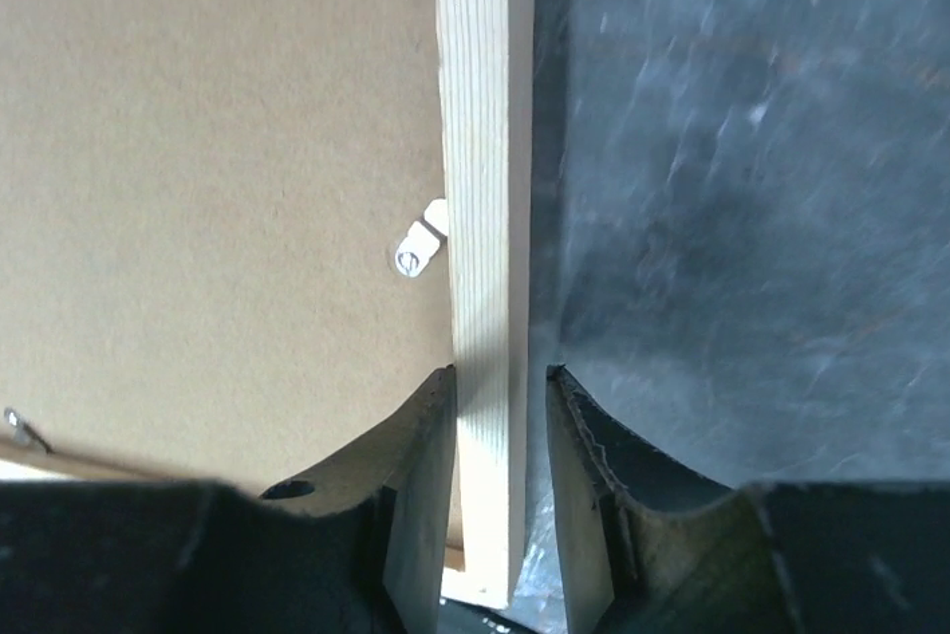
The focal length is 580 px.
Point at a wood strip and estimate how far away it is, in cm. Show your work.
Position in the image: (495, 358)
Edge pixels: (452, 299), (527, 299)
Size in the image = 527 − 452 = 75 px
Physical size ≈ 1.8 cm
Distance = focal length × physical size / size in the image = 580 × 1.8 / 75 = 13.9 cm
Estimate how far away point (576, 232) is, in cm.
14.1
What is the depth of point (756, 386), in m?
0.15
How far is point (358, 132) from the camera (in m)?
0.14
